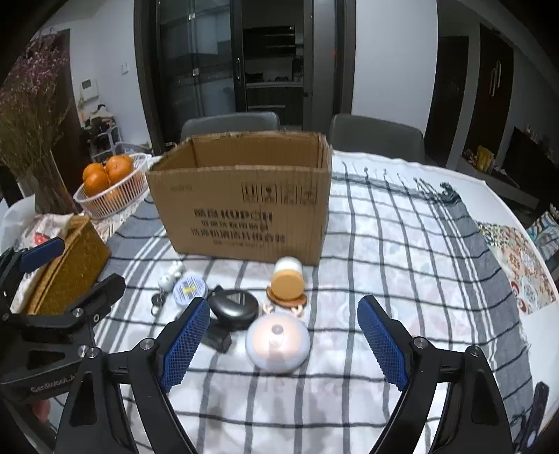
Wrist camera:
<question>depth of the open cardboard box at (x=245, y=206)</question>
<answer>Depth: 23.7 cm.</answer>
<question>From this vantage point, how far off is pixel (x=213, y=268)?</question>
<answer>Approximately 30.8 cm.</answer>
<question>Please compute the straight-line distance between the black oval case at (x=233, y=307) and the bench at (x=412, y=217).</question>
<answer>Straight line: 38.4 cm.</answer>
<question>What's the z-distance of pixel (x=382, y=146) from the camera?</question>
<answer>That's 62.2 cm.</answer>
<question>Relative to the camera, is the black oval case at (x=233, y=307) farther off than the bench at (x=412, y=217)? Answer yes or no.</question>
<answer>No.</answer>
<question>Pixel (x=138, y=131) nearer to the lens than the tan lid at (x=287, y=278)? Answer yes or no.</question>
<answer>No.</answer>
